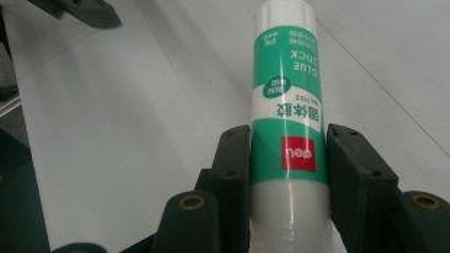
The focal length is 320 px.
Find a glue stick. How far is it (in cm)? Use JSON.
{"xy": [289, 194], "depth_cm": 7.7}
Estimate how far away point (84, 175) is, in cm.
18.9
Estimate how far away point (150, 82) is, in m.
0.205
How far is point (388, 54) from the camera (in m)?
0.175
